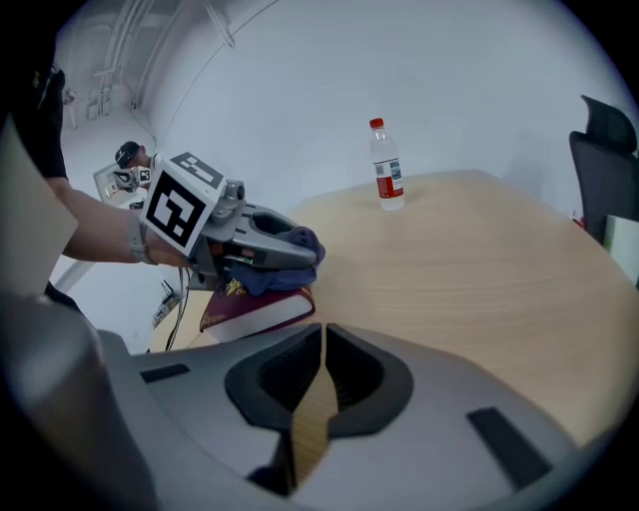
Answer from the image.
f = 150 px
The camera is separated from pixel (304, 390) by 7.6 centimeters.
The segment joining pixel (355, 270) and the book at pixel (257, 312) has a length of 15.4 centimeters.
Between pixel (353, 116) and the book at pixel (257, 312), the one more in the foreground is the book at pixel (257, 312).
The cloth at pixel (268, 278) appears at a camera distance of 17.0 centimeters.
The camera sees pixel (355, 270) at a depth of 23.3 centimeters.
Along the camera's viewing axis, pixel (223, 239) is 12.1 centimeters out.
